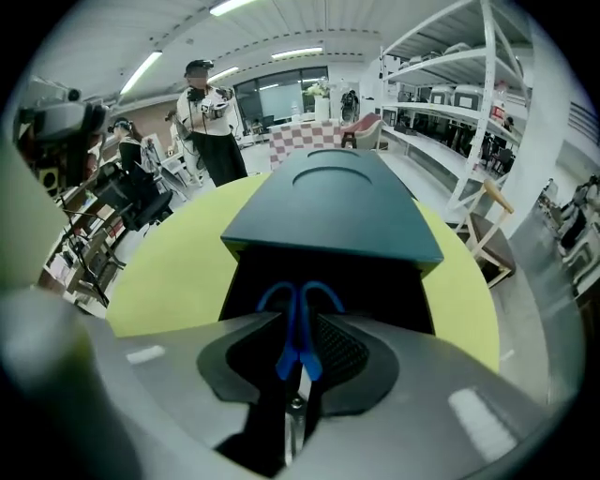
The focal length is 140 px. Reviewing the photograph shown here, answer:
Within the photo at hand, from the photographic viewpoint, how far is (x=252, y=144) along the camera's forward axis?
15.518 feet

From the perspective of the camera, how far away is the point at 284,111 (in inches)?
156.64

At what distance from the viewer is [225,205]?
0.894 ft

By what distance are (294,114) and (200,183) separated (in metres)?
3.839

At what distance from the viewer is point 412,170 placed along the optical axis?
4.860 ft

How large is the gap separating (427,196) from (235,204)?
167.1 cm

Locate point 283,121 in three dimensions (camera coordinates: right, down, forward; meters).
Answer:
(-0.550, -4.362, 4.260)

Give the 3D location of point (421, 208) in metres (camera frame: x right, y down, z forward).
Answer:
(0.214, -0.056, 0.198)

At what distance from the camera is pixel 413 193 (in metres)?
1.136

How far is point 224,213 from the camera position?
0.256 metres

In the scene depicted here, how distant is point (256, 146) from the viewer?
4.287 m

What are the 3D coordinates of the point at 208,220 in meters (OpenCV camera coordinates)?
(-0.177, -0.039, 0.249)

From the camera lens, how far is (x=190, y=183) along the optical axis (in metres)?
2.755

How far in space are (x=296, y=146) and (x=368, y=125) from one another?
142.6 cm

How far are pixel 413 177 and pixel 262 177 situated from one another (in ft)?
6.198

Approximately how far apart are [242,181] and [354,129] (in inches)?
90.78

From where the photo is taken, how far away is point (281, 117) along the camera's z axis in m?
4.174

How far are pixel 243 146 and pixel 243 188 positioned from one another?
6.023 m
